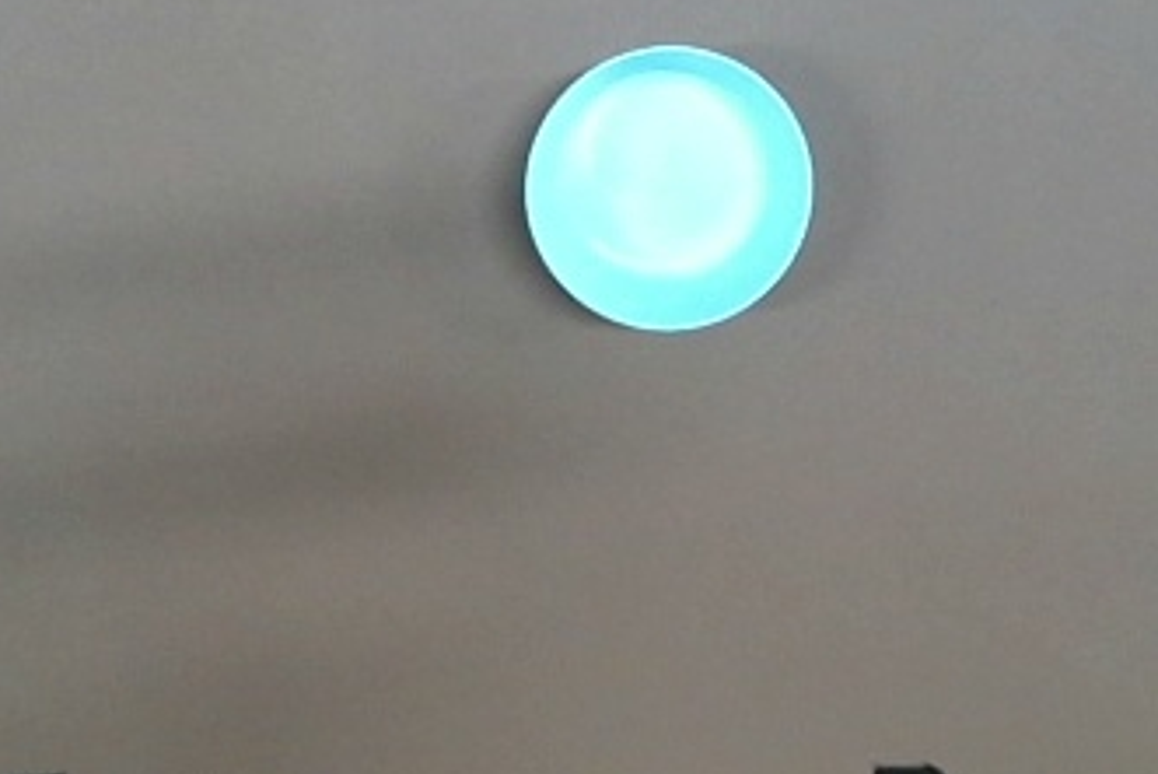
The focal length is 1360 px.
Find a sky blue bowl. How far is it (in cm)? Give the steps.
Location: (669, 169)
Edges: (526, 189), (809, 189)
Size in the image = 809 − 526 = 283 px
Physical size ≈ 12.2 cm
Distance from the camera = focal length × physical size ÷ size in the image = 1360 × 12.2 ÷ 283 = 58.6 cm
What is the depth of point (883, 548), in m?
0.644
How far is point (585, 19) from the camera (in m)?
0.591
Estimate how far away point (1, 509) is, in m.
0.644
